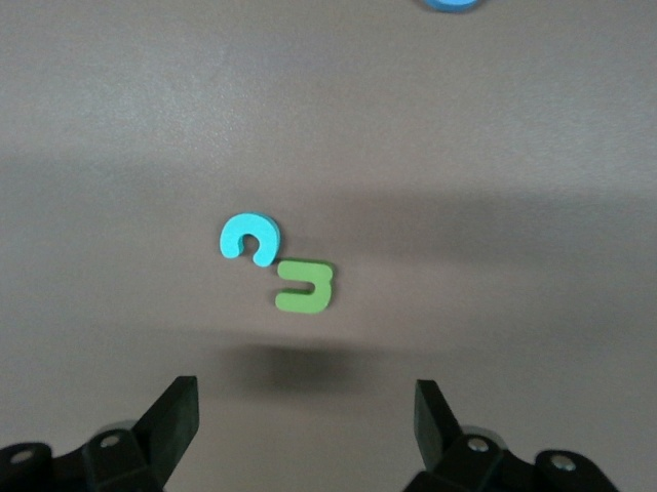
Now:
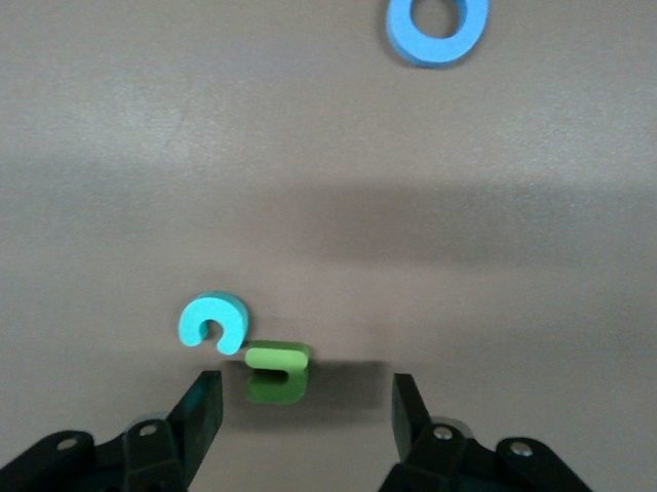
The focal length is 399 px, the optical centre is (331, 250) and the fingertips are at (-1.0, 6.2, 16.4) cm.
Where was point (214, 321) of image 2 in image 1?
[251, 235]
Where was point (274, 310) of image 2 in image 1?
[304, 230]
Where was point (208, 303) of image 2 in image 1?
[247, 219]
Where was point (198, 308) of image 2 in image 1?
[238, 223]
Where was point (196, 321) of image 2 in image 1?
[236, 235]
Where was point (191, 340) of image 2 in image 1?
[230, 253]
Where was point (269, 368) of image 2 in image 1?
[298, 279]
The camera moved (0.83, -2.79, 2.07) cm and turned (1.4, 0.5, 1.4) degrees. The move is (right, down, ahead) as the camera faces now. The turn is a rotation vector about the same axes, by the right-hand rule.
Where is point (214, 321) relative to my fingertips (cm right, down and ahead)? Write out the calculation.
Same point in image 1: (251, 235)
Lens distortion: small
Without the rotation = (251, 235) rotated by (-1.4, -0.5, -1.4) degrees = (247, 247)
Shift in y = 247 - 321 = -74 px
Pixels from centre = 247 - 250 = -3 px
Depth = (focal length · move down - pixels from centre · move ahead) / shift = (399 · (-2.79) - (-3) · 2.07) / (-74) = (-1113.21 - (-6.21)) / (-74) = -1107 / (-74) = 15.0 cm
Right of the camera = (x - centre x) · depth / focal length = (214 - 331) · 15.0 / 399 = -4.4 cm
Down from the camera = (y - centre y) · depth / focal length = (321 - 250) · 15.0 / 399 = 2.7 cm
Offset = (right, down, depth) - fingertips = (-4.4, 2.7, 15.0) - (-1.0, 6.2, 16.4) = (-3.4, -3.5, -1.4) cm
Would the fingertips close on that exact spot? no
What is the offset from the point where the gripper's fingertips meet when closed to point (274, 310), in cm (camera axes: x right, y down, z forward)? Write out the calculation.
Same point in image 1: (304, 230)
Lens distortion: small
Without the rotation = (304, 230) rotated by (-1.4, -0.5, -1.4) degrees = (300, 240)
Shift in y = 240 - 310 = -70 px
Pixels from centre = 240 - 250 = -10 px
Depth = (focal length · move down - pixels from centre · move ahead) / shift = (399 · (-2.79) - (-10) · 2.07) / (-70) = (-1113.21 - (-20.7)) / (-70) = -1092.51 / (-70) = 15.6 cm
Right of the camera = (x - centre x) · depth / focal length = (274 - 331) · 15.6 / 399 = -2.2 cm
Down from the camera = (y - centre y) · depth / focal length = (310 - 250) · 15.6 / 399 = 2.3 cm
Offset = (right, down, depth) - fingertips = (-2.2, 2.3, 15.6) - (-1.0, 6.2, 16.4) = (-1.2, -3.9, -0.8) cm
Would the fingertips close on that exact spot? no
